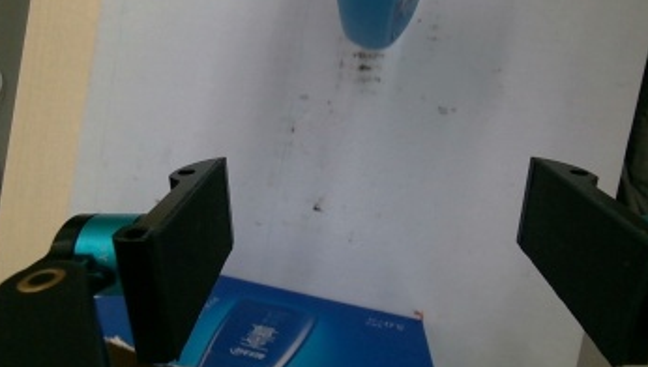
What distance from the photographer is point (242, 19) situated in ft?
1.244

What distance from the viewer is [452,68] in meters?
0.356

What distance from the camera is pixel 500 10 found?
0.348m

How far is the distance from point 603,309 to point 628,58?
1.178ft

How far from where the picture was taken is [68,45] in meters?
0.426

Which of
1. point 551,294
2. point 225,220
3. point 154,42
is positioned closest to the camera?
point 225,220

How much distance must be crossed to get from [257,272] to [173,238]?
1.057 feet

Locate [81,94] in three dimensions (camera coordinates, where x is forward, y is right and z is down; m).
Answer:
(0.426, -0.250, -0.092)

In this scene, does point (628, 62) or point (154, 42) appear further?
point (154, 42)

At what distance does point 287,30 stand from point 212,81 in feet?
0.279

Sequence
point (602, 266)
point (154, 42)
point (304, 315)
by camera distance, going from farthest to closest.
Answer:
point (154, 42), point (304, 315), point (602, 266)

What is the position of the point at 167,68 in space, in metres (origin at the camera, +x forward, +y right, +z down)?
(0.391, -0.149, -0.110)

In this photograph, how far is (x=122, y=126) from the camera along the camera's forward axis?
0.400 m

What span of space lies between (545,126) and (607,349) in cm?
31.8

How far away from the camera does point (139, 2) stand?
392 mm

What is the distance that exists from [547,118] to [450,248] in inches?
5.63

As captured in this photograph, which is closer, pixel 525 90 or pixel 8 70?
pixel 525 90

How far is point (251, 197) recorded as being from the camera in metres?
0.387

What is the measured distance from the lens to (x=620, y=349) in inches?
2.84

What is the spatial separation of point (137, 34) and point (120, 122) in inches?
3.39

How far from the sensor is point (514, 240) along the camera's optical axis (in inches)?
14.07

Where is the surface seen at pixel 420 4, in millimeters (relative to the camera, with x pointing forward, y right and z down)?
(357, 87, -160)

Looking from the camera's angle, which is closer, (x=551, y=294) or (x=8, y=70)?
(x=551, y=294)
